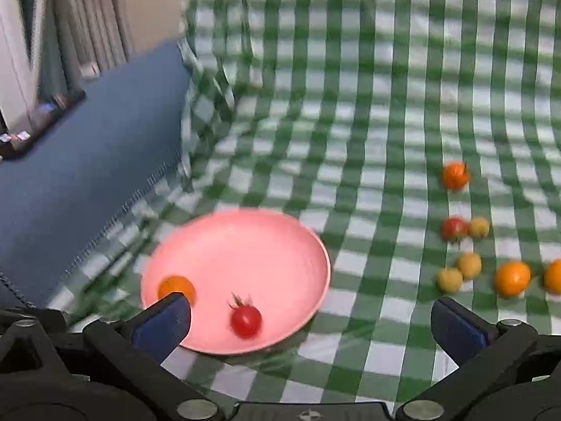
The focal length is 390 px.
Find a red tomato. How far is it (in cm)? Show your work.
Pixel: (245, 319)
Edge pixels: (246, 303), (246, 338)
Span in pixels = 338 − 303 = 35 px
Real span ≈ 3.3 cm
Distance = focal length × real span ÷ span in pixels = 390 × 3.3 ÷ 35 = 36.8 cm
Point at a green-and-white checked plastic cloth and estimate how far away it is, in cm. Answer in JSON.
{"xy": [362, 43], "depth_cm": 62.1}
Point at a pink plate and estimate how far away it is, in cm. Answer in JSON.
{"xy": [262, 257], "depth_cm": 42.2}
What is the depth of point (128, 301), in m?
0.370
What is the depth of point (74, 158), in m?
0.397
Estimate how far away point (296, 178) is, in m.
0.538
